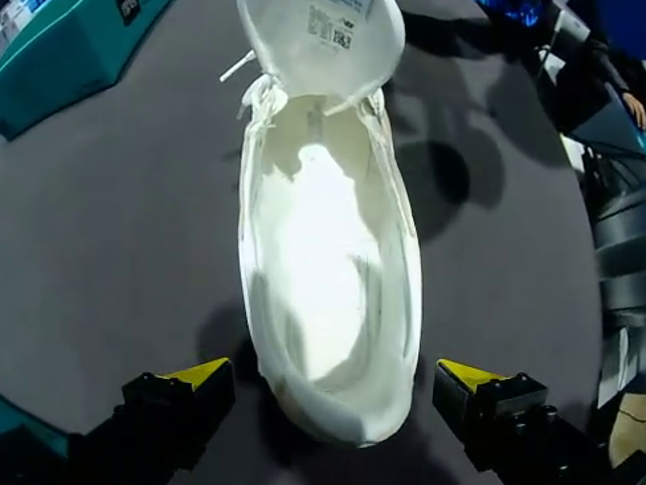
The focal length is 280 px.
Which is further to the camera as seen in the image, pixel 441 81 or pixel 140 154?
pixel 441 81

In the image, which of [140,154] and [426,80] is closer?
[140,154]

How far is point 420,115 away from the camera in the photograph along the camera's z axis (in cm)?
24.9

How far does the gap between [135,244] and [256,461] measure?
0.650 ft

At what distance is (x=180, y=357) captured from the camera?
0.587ft

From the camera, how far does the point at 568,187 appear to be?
0.25 m

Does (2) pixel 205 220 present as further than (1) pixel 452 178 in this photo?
No

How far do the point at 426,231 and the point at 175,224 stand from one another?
203 millimetres

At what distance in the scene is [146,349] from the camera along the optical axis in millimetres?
177

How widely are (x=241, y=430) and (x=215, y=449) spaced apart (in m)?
0.03

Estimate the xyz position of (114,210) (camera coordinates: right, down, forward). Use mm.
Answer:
(-192, -34, 204)

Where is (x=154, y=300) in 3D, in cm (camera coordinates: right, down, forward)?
(-13.3, 4.2, 18.8)

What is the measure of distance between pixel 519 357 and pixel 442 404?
0.568ft

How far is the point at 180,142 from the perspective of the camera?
22.4 centimetres

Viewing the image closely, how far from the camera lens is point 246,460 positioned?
6.33 inches

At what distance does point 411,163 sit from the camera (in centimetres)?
23.2

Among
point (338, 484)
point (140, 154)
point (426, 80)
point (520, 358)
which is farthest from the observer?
point (426, 80)

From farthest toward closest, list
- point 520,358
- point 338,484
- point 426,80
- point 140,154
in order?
point 426,80 > point 140,154 > point 520,358 > point 338,484

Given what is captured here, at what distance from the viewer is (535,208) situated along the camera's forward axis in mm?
234

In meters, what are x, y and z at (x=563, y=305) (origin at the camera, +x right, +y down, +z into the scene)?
(0.250, 0.061, 0.208)

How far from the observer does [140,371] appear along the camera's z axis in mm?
172

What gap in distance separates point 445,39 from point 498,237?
0.31 metres

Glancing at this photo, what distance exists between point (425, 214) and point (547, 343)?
0.18 m
